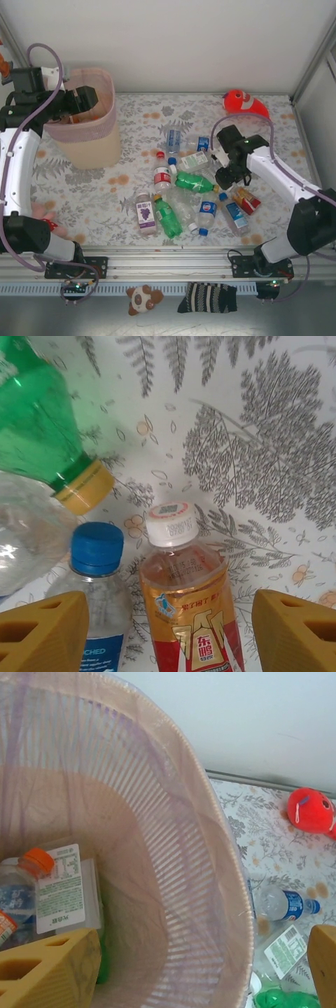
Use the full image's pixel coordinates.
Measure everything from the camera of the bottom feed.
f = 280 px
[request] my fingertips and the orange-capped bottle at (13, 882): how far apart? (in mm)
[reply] Close to 299 mm.
